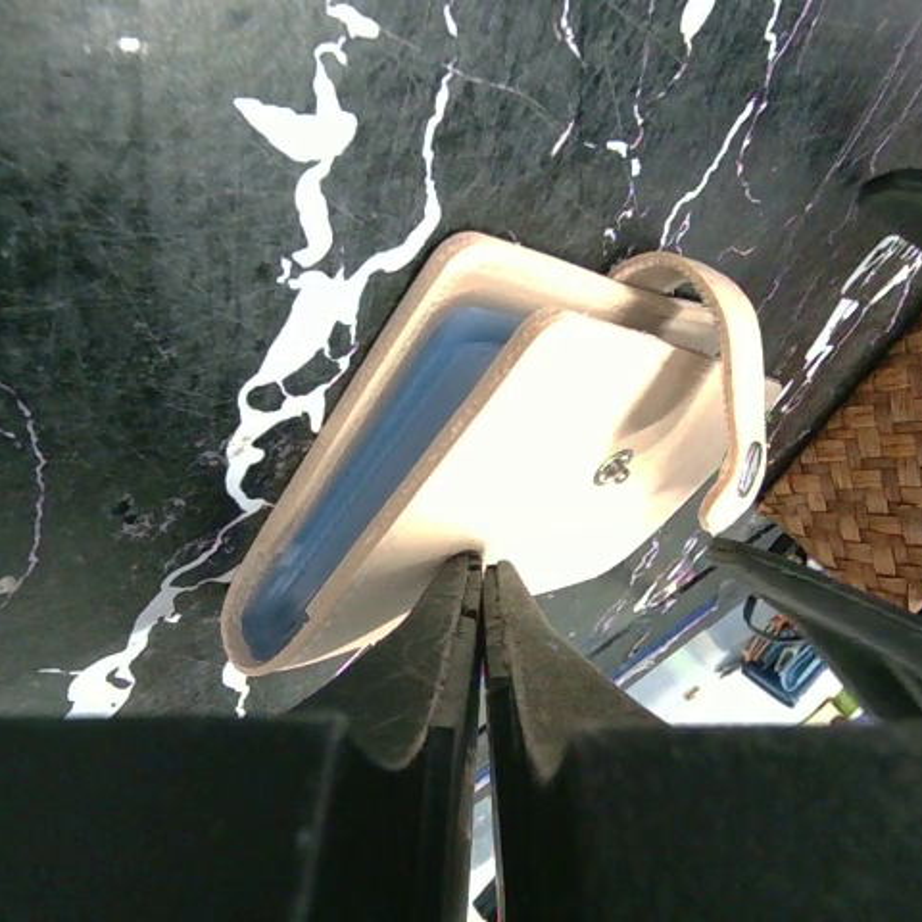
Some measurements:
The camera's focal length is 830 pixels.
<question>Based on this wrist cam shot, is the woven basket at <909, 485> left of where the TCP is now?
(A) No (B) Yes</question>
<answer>(A)</answer>
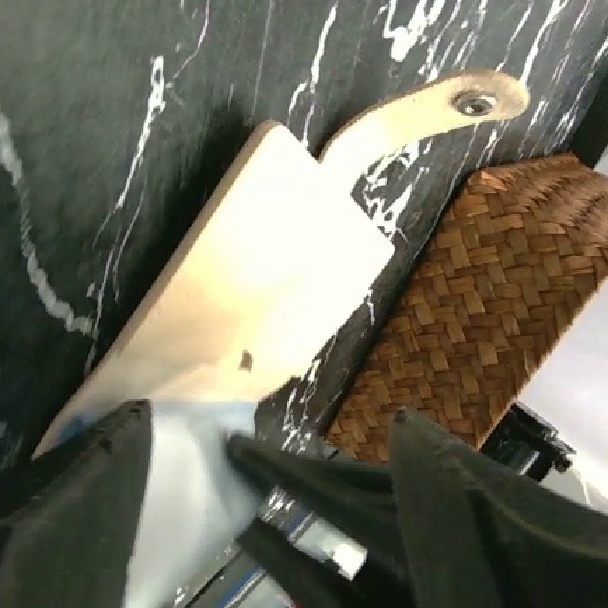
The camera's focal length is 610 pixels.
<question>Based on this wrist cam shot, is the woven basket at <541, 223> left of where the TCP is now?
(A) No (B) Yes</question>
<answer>(A)</answer>
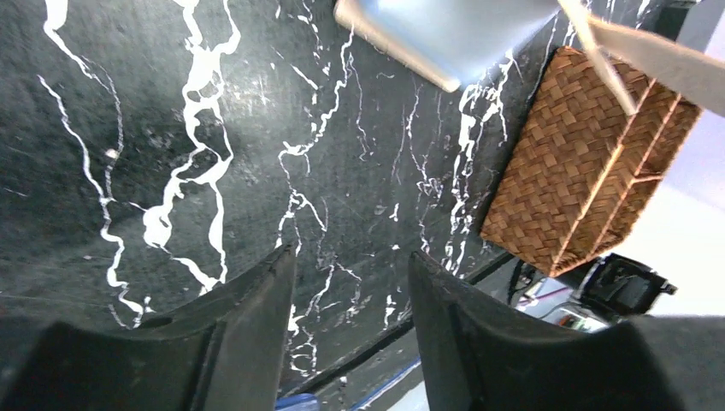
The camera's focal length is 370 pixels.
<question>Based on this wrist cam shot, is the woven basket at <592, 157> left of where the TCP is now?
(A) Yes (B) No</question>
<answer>(B)</answer>
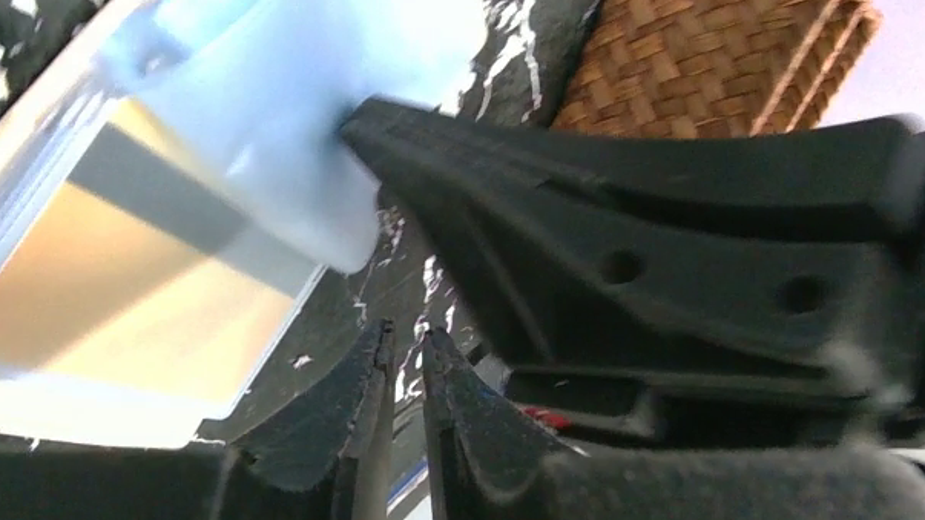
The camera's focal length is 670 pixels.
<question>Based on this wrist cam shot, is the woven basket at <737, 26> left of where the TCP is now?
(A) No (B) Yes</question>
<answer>(A)</answer>
